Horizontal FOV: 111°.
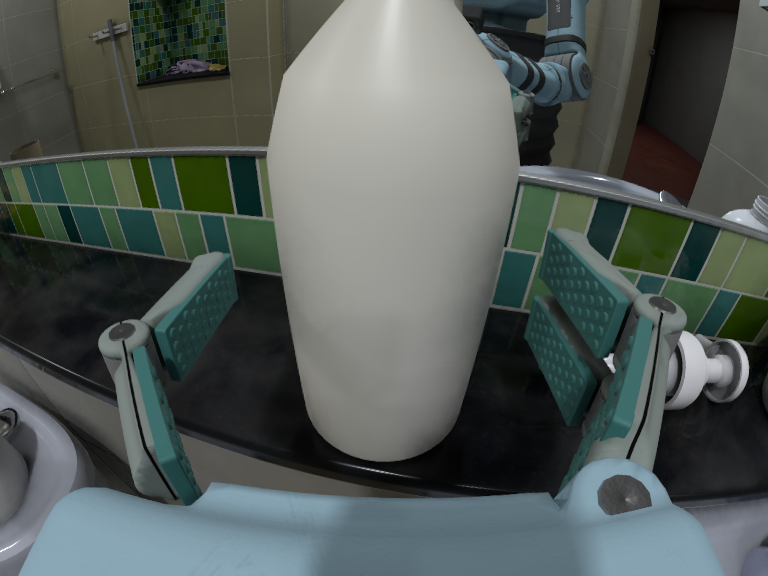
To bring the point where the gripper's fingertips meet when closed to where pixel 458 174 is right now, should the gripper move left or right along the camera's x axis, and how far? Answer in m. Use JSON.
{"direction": "right", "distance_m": 0.017}

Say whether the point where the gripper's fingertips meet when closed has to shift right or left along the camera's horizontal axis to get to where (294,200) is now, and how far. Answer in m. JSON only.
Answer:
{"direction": "left", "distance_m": 0.024}

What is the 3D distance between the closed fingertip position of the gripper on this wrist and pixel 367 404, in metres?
0.05

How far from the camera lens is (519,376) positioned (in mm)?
220

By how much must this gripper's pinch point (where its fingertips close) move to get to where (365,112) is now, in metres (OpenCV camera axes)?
(-0.005, -0.040, -0.046)

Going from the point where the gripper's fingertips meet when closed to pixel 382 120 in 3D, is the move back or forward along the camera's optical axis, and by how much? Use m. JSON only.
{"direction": "back", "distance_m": 0.046}

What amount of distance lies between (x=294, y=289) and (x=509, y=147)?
79 millimetres

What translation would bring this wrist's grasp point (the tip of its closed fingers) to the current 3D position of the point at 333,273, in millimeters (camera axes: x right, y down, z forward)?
(-14, -4, -21)

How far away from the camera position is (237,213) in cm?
26.2

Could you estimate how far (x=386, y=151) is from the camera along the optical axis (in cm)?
8.7

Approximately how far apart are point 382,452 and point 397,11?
0.17m

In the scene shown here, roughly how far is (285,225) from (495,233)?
0.06 m

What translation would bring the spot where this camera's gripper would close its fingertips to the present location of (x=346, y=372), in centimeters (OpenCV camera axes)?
(-1.3, 2.9, 0.4)

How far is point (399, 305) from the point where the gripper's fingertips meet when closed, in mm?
20

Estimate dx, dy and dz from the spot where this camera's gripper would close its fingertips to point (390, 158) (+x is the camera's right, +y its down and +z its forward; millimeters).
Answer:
(1, -30, -43)

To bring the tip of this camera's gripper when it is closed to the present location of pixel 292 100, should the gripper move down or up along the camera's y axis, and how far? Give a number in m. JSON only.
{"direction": "up", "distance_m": 0.049}

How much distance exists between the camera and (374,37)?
8.2 cm

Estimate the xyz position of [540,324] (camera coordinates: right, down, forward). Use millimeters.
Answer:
(54, 13, 130)

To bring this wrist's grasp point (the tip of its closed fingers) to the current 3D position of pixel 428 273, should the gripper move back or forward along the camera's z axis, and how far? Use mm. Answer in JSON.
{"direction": "back", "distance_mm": 24}

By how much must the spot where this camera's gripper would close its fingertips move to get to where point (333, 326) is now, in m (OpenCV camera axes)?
(-0.016, 0.012, -0.008)
